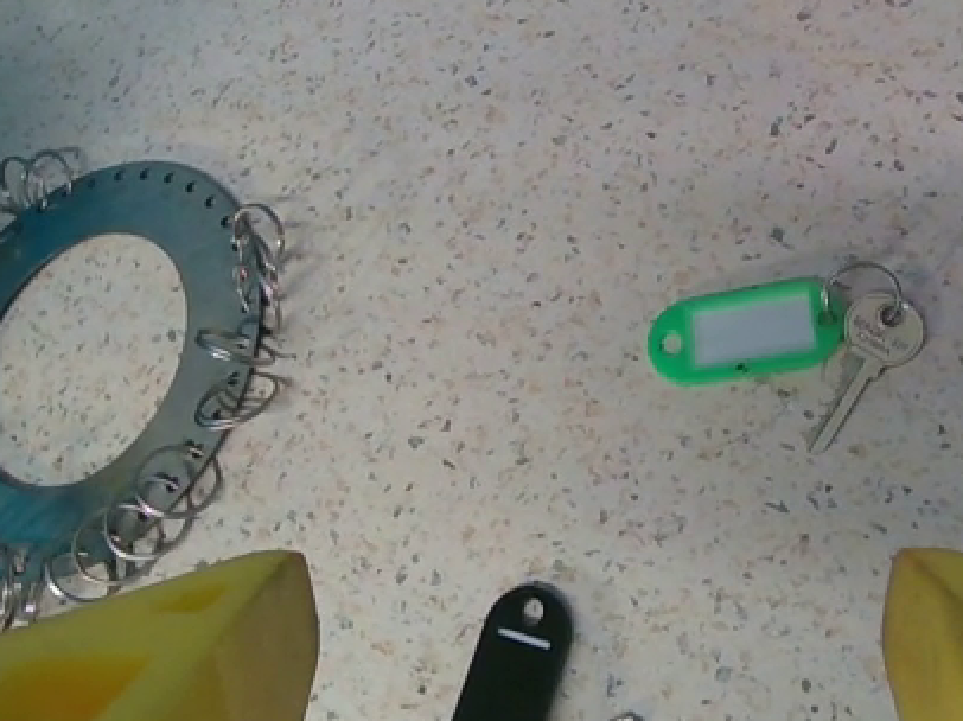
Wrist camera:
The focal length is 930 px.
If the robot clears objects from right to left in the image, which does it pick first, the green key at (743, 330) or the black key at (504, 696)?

the green key

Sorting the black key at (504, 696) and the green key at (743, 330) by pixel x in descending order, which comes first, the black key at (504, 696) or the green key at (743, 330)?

the green key

